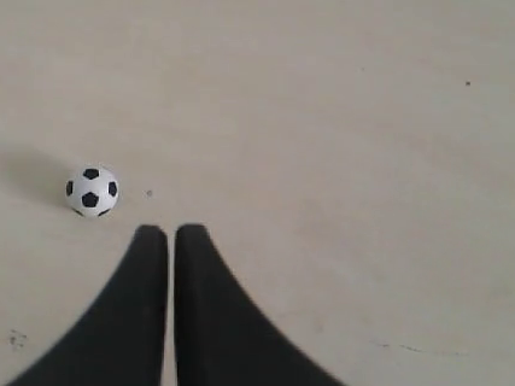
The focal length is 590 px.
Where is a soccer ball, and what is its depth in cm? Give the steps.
Location: (91, 187)
Endpoints: (65, 192), (117, 192)
Size in the image = 117 - 65 = 52 px
Physical size ≈ 3.4 cm
Distance from the camera = focal length * physical size / size in the image = 590 * 3.4 / 52 = 38.6 cm
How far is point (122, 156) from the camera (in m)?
0.441
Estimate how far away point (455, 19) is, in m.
0.511
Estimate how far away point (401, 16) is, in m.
0.514
